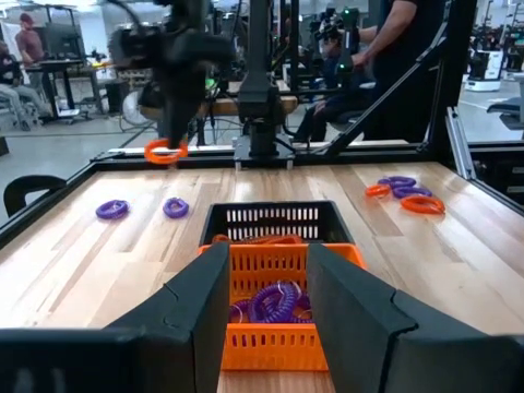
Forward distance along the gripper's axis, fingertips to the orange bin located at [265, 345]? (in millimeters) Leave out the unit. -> 118
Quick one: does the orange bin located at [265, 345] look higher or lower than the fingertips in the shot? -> lower
